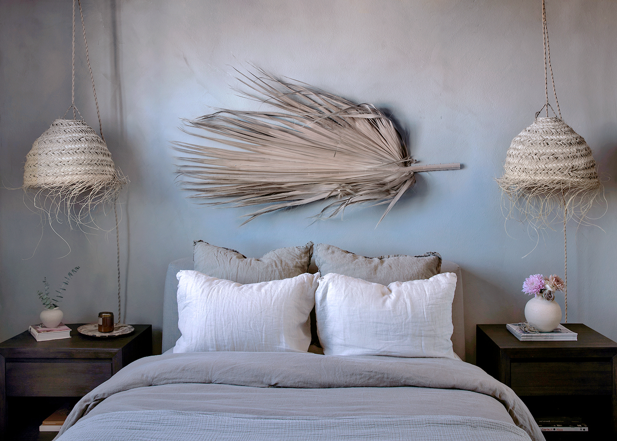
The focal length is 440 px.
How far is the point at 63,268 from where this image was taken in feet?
8.34

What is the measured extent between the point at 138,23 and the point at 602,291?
2.97m

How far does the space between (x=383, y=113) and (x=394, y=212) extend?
548mm

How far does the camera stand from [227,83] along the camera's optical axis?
247 centimetres

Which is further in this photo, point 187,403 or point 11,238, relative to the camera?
point 11,238

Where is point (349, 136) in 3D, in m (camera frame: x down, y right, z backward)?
(-0.46, 0.23, -2.43)

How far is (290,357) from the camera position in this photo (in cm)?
167

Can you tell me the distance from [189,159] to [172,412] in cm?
151

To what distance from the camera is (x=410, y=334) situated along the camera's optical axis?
1.85 meters

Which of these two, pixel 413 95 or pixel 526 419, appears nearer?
pixel 526 419

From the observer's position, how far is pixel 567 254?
2414 mm

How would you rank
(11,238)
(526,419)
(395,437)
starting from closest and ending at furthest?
(395,437), (526,419), (11,238)

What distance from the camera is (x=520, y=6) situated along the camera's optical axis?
7.79ft

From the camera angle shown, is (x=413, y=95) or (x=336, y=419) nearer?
(x=336, y=419)

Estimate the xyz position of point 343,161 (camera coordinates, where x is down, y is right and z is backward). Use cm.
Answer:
(-33, 19, -244)

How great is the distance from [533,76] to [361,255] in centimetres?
134

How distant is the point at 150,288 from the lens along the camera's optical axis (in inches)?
99.3

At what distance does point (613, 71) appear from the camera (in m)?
2.37

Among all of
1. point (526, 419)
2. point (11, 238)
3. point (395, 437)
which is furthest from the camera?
point (11, 238)

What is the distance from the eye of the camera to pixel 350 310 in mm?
1878

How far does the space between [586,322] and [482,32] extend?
168 centimetres

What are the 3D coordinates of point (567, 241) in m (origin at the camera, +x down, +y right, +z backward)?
(0.12, 1.42, -2.41)

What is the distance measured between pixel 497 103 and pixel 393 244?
95 centimetres
